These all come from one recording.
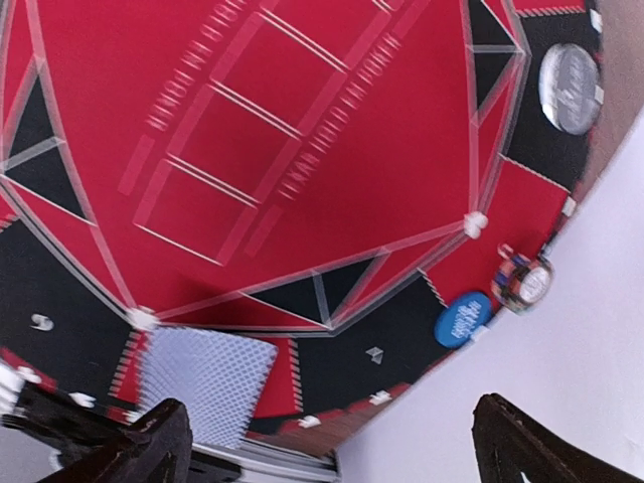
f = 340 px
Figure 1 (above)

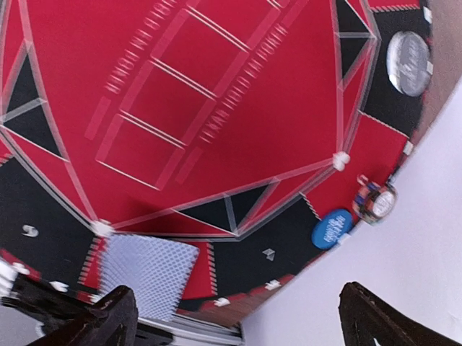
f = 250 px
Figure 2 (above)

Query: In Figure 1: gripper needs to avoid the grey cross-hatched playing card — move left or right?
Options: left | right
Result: right
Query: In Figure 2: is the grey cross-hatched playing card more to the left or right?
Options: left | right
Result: left
